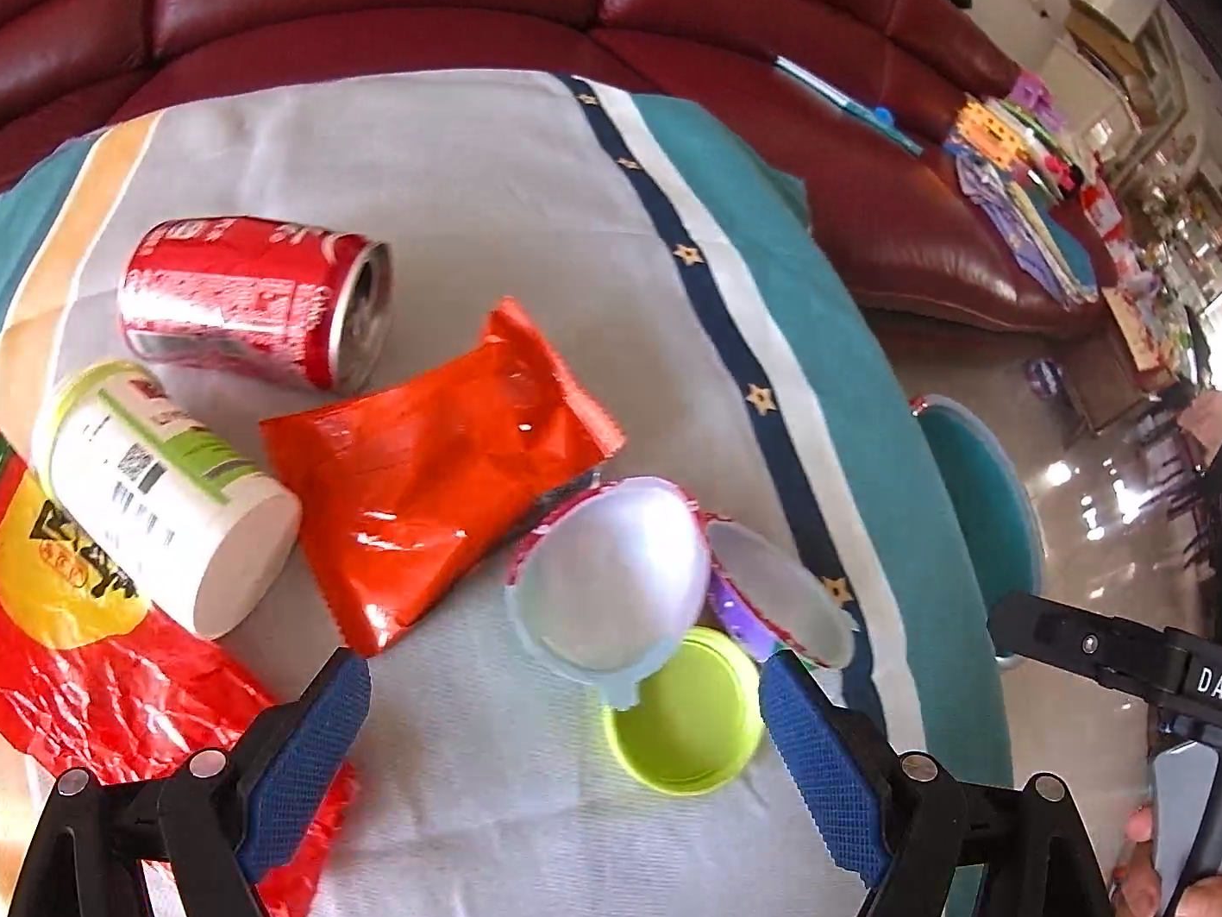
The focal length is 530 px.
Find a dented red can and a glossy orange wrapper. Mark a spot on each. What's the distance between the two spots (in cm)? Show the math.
Dented red can: at (248, 299), depth ≈ 13.2 cm
Glossy orange wrapper: at (438, 491), depth ≈ 15.8 cm
Offset across the image ≈ 8.3 cm
Depth offset = 15.8 − 13.2 = 2.6 cm
Distance = √(offset across the image² + depth offset²) = √(8.3² + 2.6²) = 8.7 cm
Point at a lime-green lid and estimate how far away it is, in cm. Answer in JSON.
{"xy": [687, 722], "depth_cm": 16.5}
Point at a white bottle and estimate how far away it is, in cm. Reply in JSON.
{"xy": [162, 498], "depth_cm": 10.6}
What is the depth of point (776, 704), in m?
0.10
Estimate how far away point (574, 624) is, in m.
0.15
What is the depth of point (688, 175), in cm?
28.8
